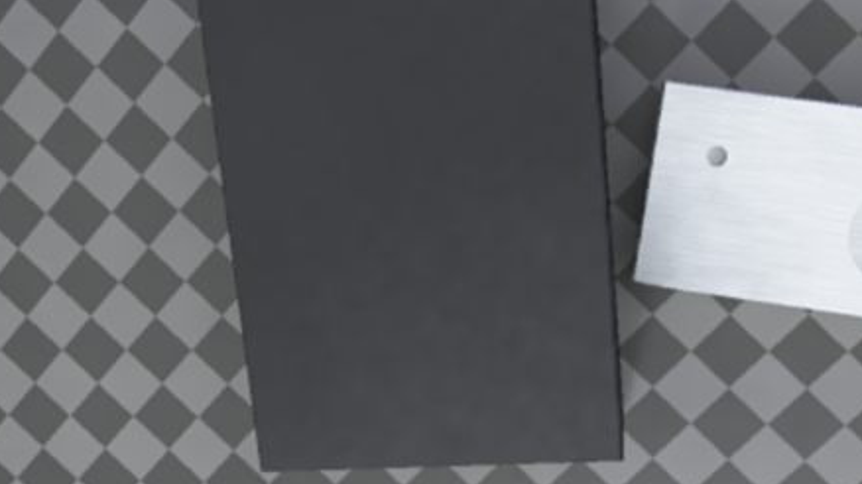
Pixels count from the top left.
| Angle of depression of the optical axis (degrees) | 76 |
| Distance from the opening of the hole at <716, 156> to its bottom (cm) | 0.6 |
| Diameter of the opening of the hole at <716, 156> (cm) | 0.5 |
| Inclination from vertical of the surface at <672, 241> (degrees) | 90 |
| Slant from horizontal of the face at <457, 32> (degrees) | 0 |
